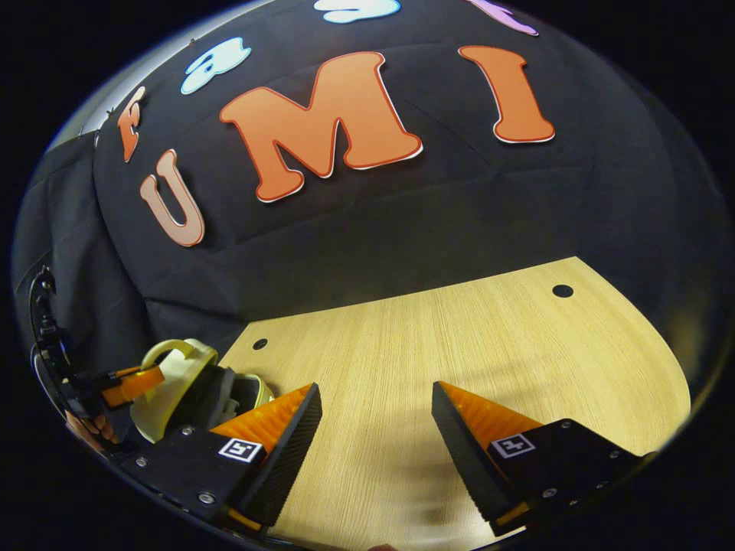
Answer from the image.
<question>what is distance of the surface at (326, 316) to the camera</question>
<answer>679 millimeters.</answer>
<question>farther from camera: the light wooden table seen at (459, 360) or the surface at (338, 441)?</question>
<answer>The light wooden table seen at (459, 360).</answer>
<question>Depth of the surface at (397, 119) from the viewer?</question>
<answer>357 millimeters.</answer>
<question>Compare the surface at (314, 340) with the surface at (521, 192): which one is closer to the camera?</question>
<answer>The surface at (521, 192).</answer>
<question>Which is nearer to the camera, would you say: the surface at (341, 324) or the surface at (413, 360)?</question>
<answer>The surface at (413, 360).</answer>
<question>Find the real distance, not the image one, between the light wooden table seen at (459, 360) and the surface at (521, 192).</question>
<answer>407 millimeters.</answer>
